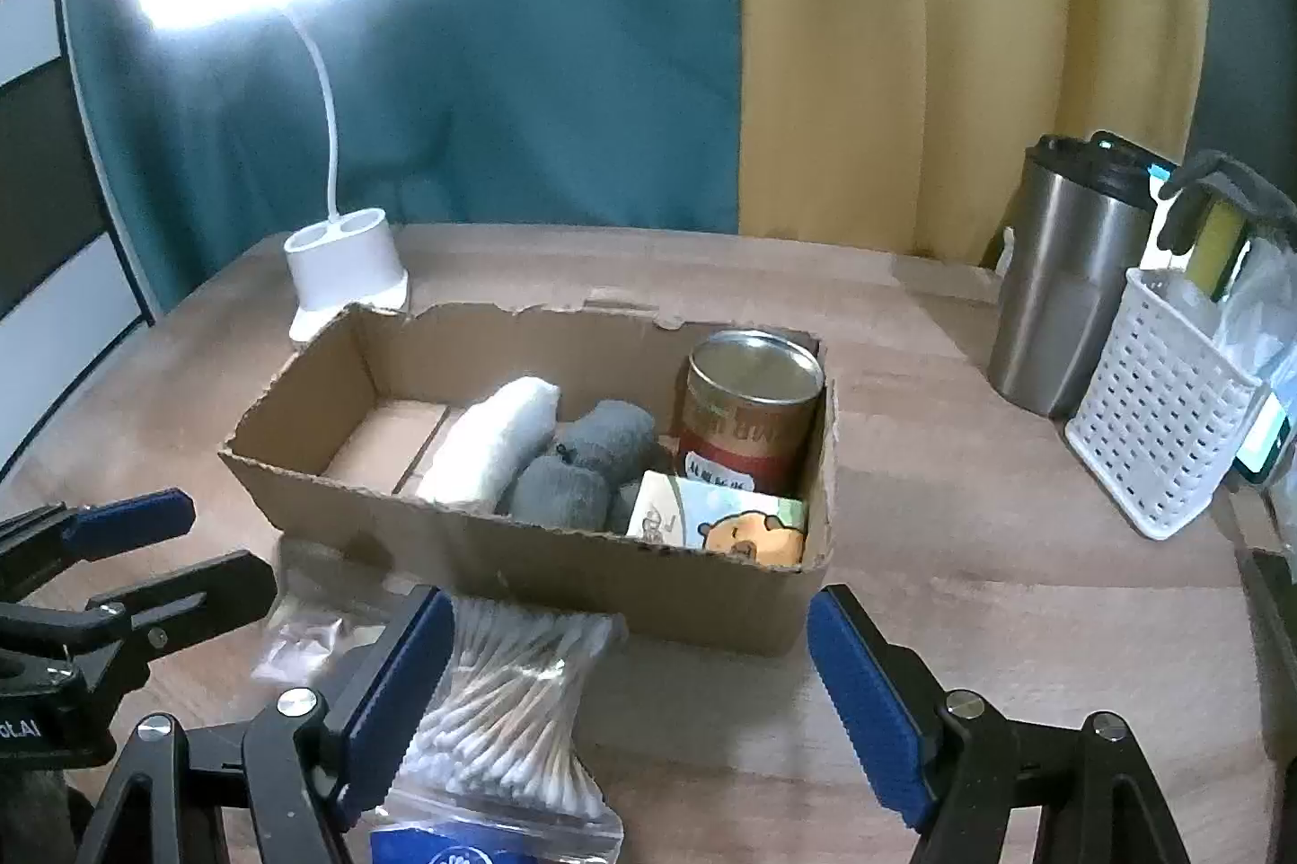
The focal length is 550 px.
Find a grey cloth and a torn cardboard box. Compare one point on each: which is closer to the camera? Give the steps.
Grey cloth: pixel (555, 495), depth ≈ 21.2 cm
Torn cardboard box: pixel (330, 450), depth ≈ 27.9 cm
Comparison: 21.2 < 27.9
Closer to the camera: grey cloth
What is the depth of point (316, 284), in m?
0.38
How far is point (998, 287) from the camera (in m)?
0.40
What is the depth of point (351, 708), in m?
0.07
